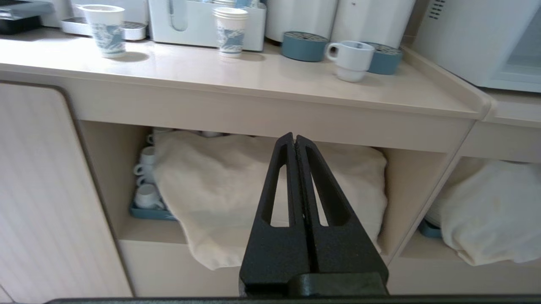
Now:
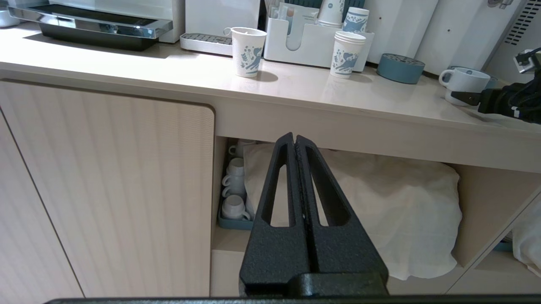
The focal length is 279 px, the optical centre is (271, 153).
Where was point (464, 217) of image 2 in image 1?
[389, 203]
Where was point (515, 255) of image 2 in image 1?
[445, 241]
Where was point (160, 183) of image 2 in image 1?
[35, 170]
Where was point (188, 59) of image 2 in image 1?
[60, 42]
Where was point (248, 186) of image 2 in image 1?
[156, 174]
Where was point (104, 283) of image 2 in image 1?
[18, 277]
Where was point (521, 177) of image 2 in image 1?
[429, 157]
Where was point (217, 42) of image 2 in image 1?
hidden
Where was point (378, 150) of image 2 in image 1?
[251, 130]
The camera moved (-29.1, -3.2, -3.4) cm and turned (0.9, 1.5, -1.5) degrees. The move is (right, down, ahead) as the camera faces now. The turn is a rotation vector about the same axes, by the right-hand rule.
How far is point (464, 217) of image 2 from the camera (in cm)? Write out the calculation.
Match in image 1: (389, 203)
Lens distortion: small
Corrected for the turn = (389, 203) rotated by (-0.9, -1.5, 1.5) degrees = (379, 210)
Parallax in x = 379 - 464 = -85 px
Pixels from centre = 379 - 271 = 108 px
Depth = (focal length × move right - pixels from centre × move ahead) / parallax = (279 × (-29.1) - 108 × (-3.4)) / (-85) = (-8118.9 - (-367.2)) / (-85) = -7751.7 / (-85) = 91.2 cm
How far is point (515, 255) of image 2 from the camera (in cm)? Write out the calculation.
Match in image 1: (445, 241)
Lens distortion: small
Corrected for the turn = (445, 241) rotated by (-0.9, -1.5, 1.5) degrees = (434, 249)
Parallax in x = 434 - 515 = -81 px
Pixels from centre = 434 - 271 = 163 px
Depth = (focal length × move right - pixels from centre × move ahead) / parallax = (279 × (-29.1) - 163 × (-3.4)) / (-81) = (-8118.9 - (-554.2)) / (-81) = -7564.7 / (-81) = 93.4 cm
